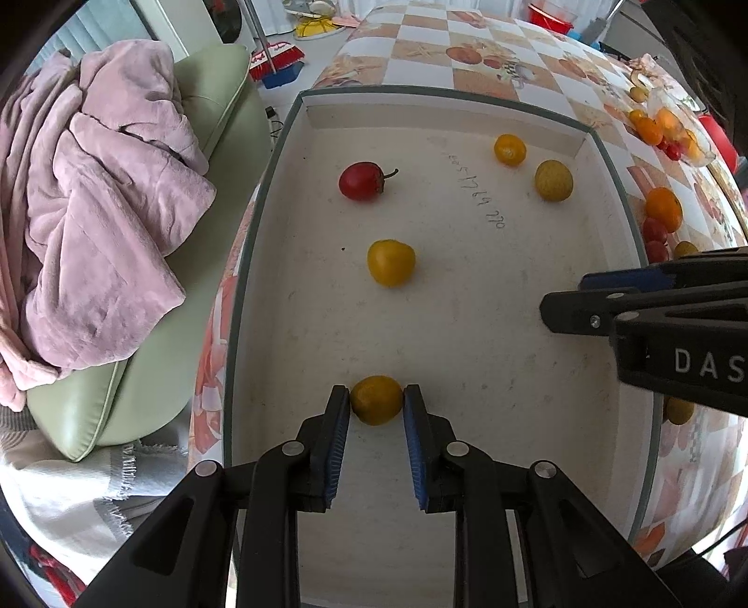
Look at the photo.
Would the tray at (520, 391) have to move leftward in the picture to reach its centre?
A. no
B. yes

B

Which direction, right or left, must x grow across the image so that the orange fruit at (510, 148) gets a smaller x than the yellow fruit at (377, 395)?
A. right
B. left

B

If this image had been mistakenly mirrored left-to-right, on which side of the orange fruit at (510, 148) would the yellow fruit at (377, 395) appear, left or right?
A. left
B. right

B

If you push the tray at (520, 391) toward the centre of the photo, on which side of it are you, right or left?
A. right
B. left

A

